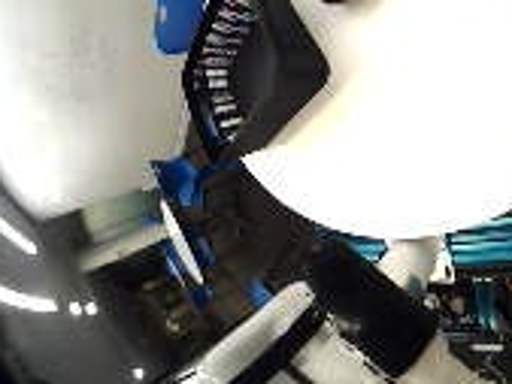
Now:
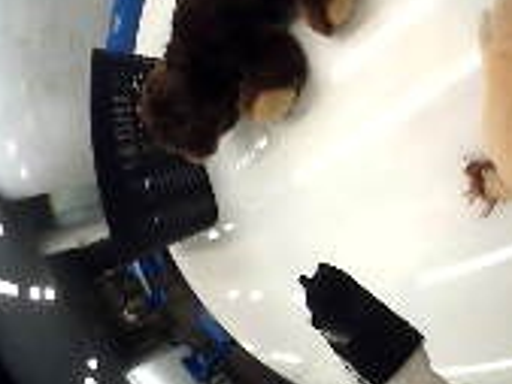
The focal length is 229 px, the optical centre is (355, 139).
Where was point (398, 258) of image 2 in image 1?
[462, 25]
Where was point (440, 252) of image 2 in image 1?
[480, 13]
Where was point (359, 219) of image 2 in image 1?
[437, 13]
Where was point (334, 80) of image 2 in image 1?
out of view
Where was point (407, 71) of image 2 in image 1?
out of view
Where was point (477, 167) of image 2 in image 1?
out of view
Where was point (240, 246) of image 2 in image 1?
[351, 86]
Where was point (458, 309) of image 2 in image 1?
[501, 44]
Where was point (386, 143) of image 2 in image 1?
out of view
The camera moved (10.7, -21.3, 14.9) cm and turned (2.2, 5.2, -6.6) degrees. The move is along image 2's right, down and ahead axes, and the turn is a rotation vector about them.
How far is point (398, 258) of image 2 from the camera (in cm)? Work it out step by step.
In image 1: (462, 25)
Lens distortion: too large to triangulate
Depth ≈ 14.7 cm
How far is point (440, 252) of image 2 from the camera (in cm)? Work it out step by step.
In image 1: (480, 13)
Lens distortion: too large to triangulate
Depth ≈ 13.2 cm
